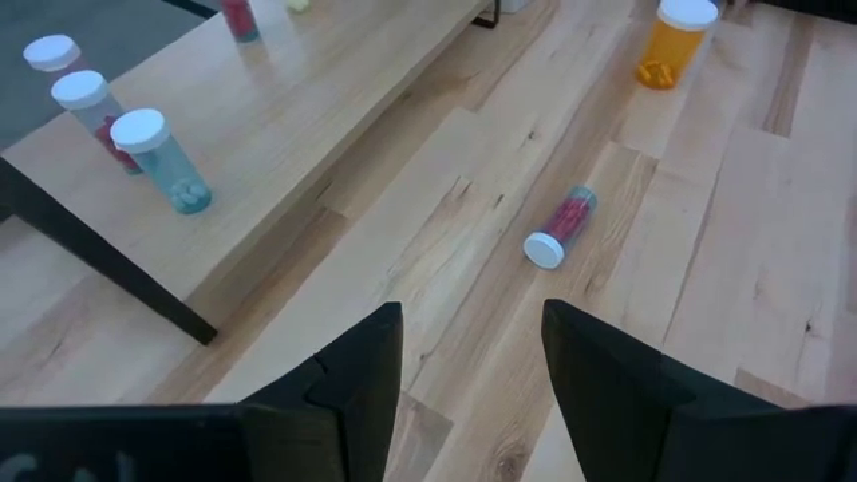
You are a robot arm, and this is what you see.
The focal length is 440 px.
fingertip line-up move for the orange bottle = 19.4 centimeters right / 9.6 centimeters up.
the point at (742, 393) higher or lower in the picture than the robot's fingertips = Lower.
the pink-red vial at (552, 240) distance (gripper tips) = 18.6 centimeters.
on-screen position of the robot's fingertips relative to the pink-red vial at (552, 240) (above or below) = Below.
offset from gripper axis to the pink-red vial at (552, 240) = 6.7 centimeters right / 3.8 centimeters down.
